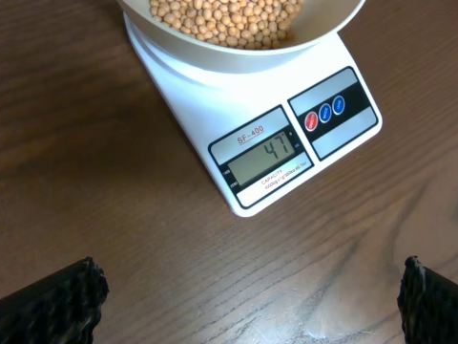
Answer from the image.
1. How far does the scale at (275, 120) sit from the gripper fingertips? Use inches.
6.4
